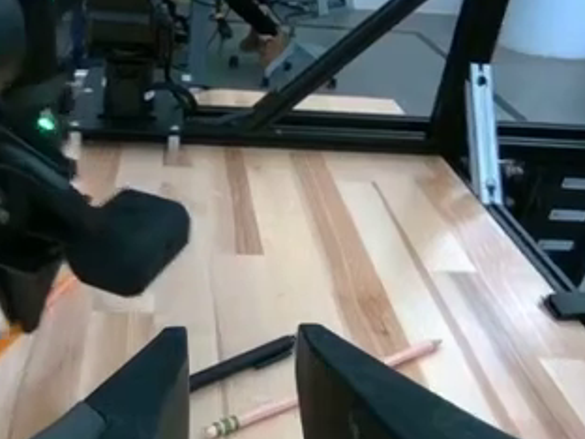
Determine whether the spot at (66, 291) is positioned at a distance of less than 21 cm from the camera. nope
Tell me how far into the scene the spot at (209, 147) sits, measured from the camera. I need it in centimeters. approx. 68 cm
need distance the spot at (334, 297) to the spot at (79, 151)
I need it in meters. approx. 0.33 m
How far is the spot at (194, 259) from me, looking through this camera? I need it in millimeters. approx. 487 mm
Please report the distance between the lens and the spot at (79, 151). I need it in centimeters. approx. 63 cm
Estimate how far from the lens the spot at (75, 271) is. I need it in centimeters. approx. 27 cm
